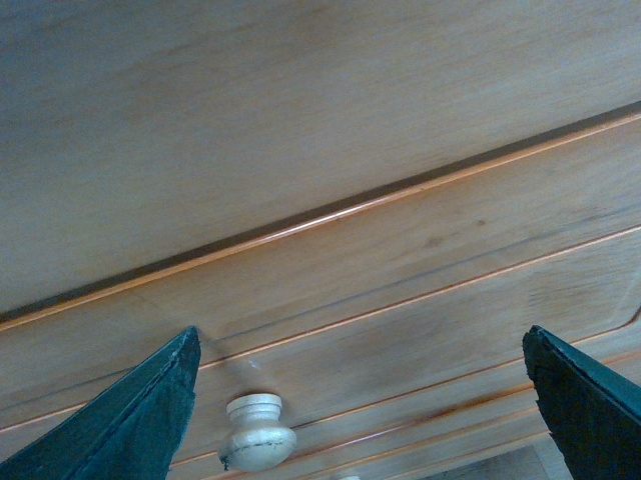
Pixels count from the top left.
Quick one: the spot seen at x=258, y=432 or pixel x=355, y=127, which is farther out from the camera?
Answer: The spot seen at x=258, y=432
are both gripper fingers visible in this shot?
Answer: Yes, one shows at the lower left and the other at the lower right.
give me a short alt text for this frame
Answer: A tilted close-up of wooden furniture with a pale round knob, seen between two dark gripper fingers.
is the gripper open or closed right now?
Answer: Open, fingers apart
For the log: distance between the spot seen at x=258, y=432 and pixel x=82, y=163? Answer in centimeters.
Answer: Approximately 9.9 centimetres
